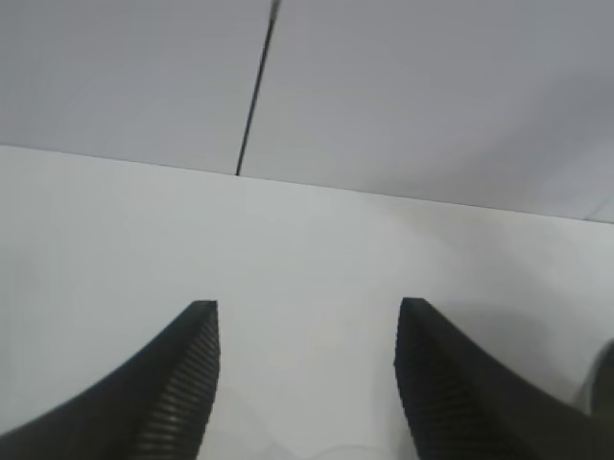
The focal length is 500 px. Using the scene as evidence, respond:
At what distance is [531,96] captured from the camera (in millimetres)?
404

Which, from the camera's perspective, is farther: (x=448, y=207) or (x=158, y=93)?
(x=448, y=207)

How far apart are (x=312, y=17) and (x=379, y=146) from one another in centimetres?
13.8

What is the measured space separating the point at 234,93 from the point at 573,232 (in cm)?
39.3

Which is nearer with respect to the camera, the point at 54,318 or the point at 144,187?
the point at 54,318

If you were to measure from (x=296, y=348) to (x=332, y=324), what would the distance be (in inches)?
1.44

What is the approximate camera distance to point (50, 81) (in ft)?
1.198

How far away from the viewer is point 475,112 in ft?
1.363

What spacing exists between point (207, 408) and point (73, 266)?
0.911ft

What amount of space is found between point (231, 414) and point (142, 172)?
0.730 ft

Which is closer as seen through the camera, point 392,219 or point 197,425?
point 197,425

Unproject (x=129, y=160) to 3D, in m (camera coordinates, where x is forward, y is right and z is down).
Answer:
(0.430, -0.161, -0.047)

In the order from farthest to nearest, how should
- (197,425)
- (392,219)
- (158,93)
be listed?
1. (392,219)
2. (158,93)
3. (197,425)

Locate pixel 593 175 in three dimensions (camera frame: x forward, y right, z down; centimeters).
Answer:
(48.9, 27.6, -3.8)

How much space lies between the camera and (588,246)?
526 millimetres

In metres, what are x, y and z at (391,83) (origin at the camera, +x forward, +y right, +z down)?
(0.388, 0.061, -0.103)

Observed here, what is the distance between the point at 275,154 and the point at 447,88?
15.5cm

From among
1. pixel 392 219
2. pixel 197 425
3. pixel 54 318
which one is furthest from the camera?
pixel 392 219

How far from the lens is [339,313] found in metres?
0.384

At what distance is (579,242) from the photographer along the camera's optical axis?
52.7 centimetres

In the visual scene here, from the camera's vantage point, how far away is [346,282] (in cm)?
40.8

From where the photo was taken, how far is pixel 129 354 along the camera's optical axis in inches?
12.52

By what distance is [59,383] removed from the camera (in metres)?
0.294
